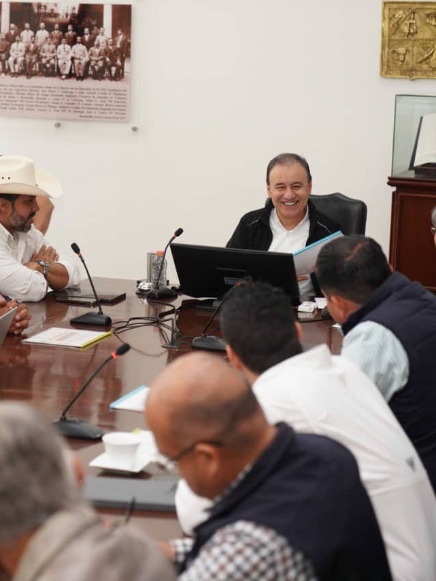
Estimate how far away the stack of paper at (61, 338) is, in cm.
342.4
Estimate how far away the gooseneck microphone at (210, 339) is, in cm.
334.6
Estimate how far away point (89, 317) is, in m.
3.678
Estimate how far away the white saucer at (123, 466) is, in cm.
215.2
